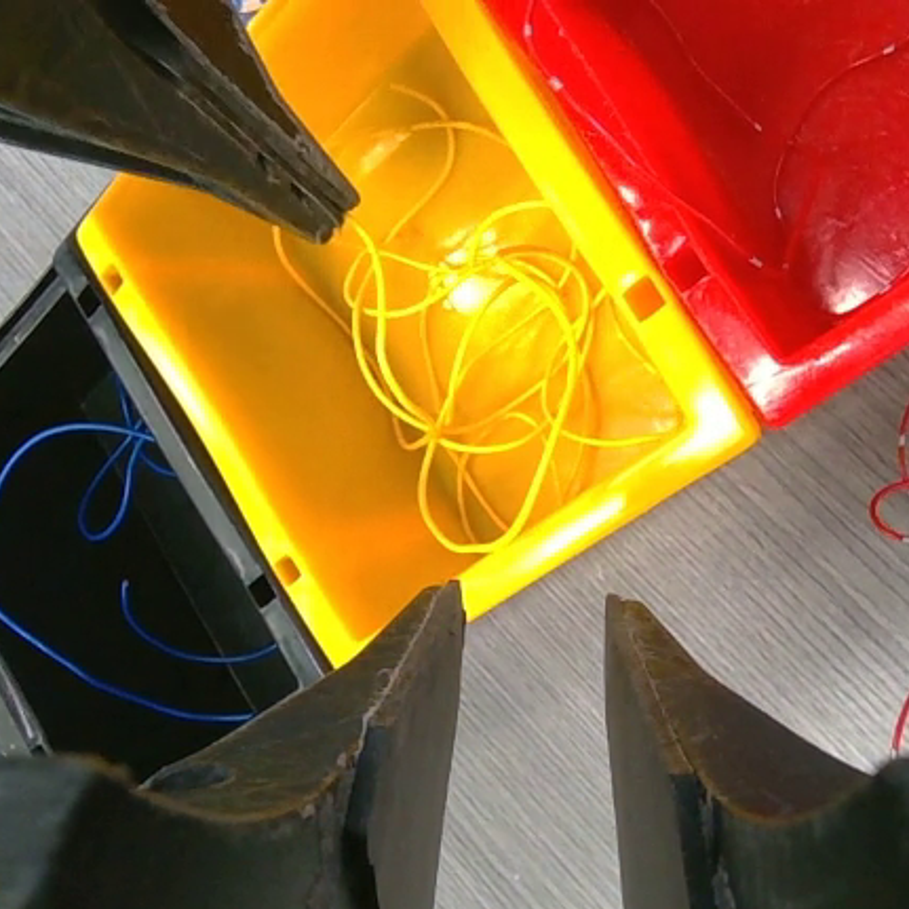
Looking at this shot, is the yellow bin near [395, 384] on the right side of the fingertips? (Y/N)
N
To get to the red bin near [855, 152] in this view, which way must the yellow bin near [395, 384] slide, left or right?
Right
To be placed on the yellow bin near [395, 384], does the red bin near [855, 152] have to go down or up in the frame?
Down
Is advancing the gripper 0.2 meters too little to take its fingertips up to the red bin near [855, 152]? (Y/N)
N
